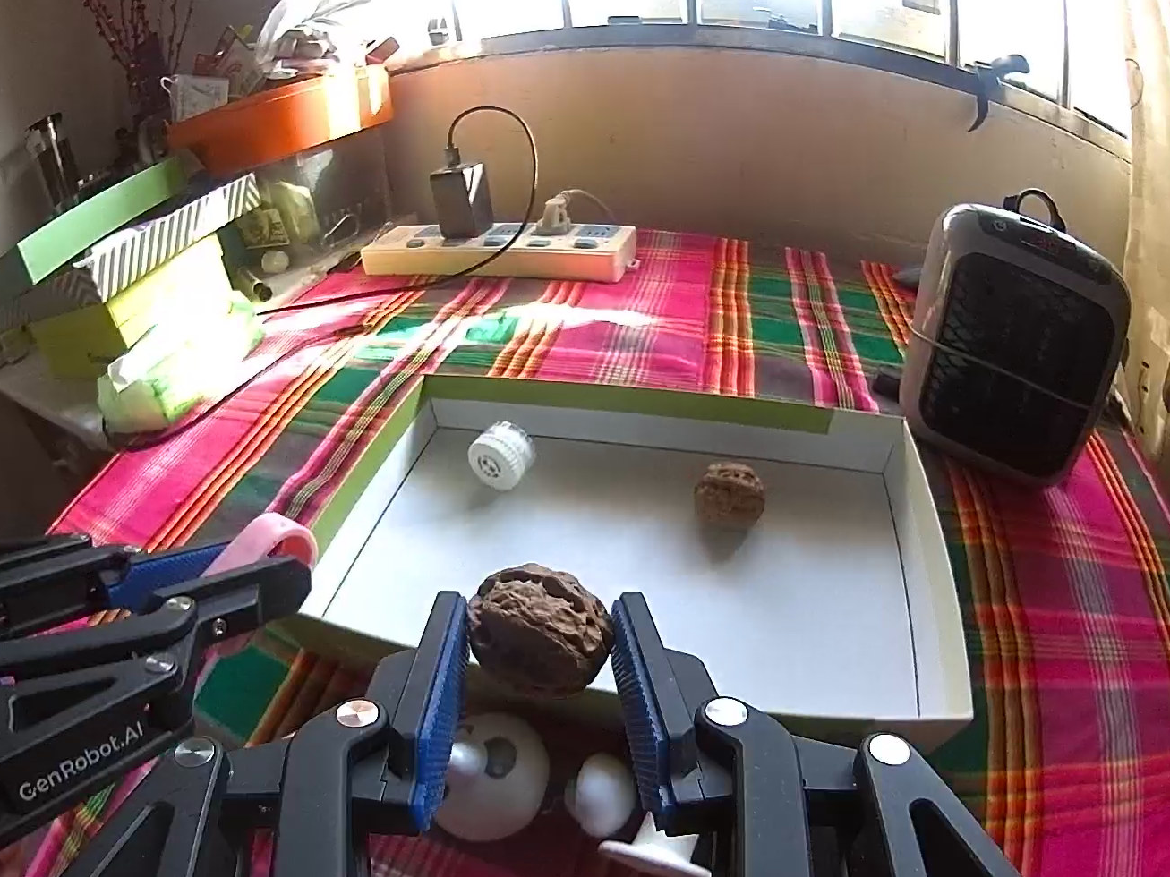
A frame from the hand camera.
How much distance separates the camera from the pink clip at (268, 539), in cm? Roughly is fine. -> 16 cm.
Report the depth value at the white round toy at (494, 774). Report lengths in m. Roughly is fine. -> Approximately 0.14 m.
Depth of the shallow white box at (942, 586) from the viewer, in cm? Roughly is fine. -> It's about 16 cm away.
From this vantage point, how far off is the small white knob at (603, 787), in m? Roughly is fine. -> Maybe 0.13 m.
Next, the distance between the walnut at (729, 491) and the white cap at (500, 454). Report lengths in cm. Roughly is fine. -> Around 10 cm, point to point.
